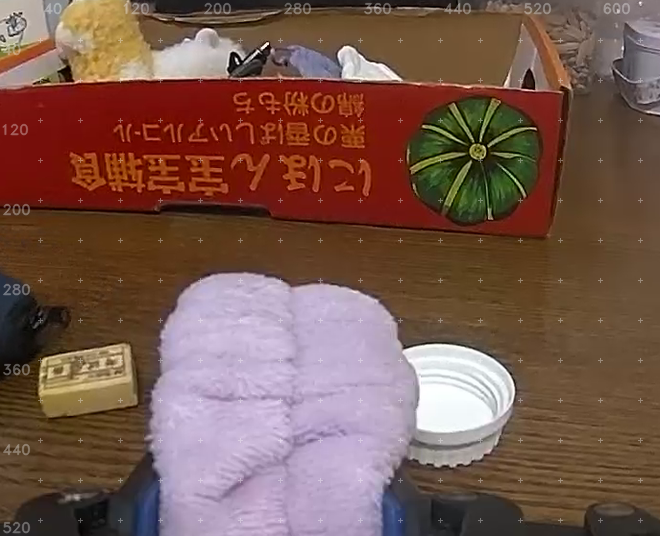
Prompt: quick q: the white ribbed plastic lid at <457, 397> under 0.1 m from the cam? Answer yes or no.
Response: No

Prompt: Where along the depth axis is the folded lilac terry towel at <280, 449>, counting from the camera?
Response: Roughly 0.119 m from the viewpoint.

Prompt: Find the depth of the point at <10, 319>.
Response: Roughly 0.235 m from the viewpoint.

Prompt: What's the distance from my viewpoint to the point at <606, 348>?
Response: The camera is 0.244 m from the point at <606, 348>.

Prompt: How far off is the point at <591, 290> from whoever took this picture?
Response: That's 0.278 m.

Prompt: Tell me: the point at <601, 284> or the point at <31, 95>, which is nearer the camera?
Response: I'd say the point at <601, 284>.

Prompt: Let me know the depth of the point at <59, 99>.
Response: I'd estimate 0.325 m.

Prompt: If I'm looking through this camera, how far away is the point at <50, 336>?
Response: About 0.258 m from the camera.

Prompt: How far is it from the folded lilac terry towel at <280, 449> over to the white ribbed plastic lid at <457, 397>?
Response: I'd say 0.090 m.

